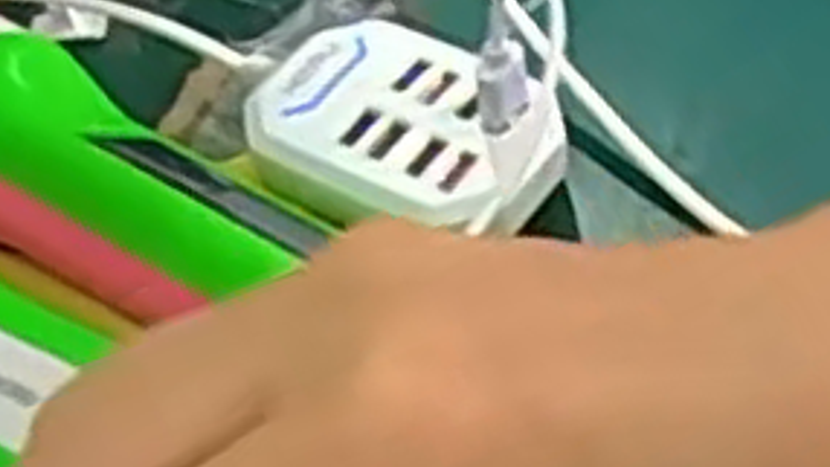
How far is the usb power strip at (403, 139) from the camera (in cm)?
43.6
